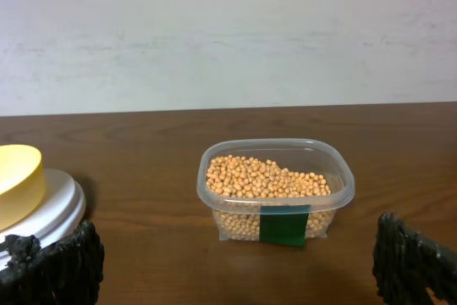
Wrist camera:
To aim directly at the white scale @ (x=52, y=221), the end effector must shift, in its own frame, down.
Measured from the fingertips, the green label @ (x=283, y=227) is 7.3 inches away.
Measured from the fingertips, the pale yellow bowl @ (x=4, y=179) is 13.9 inches away.
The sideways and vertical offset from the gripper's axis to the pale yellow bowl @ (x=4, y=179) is 10.7 inches left and 3.6 inches down.
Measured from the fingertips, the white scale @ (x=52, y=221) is 10.6 inches away.
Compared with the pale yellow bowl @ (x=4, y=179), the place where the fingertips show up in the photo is lower.
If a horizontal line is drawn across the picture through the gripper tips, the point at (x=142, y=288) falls below it.
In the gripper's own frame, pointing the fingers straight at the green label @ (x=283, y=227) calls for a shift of 1.9 inches right and 4.3 inches down.
